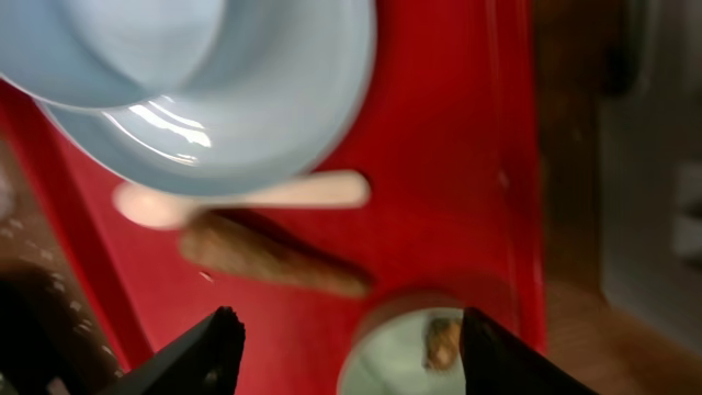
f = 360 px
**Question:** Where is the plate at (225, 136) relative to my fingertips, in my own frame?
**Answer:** 3.0in to the left, 0.4in up, 5.5in forward

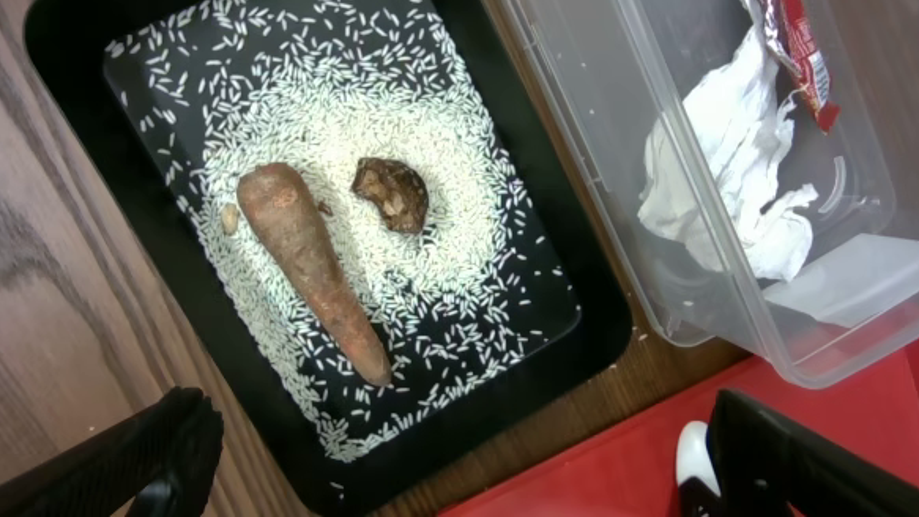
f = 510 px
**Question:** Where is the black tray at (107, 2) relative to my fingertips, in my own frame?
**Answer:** 6.3in to the left, 2.6in up, 7.1in forward

